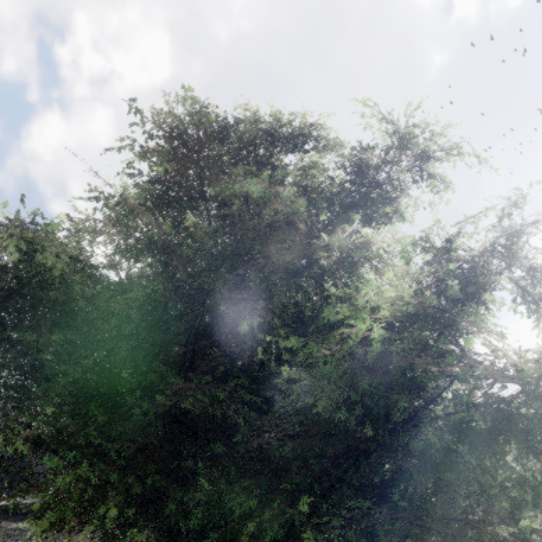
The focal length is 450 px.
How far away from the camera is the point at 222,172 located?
6.84 m

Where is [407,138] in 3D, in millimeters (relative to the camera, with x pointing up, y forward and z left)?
(1746, 5818, -1842)

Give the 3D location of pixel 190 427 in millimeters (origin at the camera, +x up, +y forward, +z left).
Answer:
(-1444, 4157, 712)

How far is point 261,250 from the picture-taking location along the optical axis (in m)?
3.67

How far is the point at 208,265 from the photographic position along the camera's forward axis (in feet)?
12.0

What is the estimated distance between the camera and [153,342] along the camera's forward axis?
3822 mm

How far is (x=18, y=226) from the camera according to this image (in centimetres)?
387

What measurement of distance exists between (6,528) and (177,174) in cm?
2637

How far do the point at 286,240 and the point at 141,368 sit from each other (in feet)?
6.08

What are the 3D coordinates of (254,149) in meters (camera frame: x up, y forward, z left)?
(1.77, 6.76, 0.18)

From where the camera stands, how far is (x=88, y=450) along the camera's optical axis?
15.1 ft

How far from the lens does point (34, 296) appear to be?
180 inches

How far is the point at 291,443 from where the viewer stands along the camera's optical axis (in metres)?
2.98

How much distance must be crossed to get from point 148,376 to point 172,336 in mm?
473

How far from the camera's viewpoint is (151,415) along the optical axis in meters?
3.72
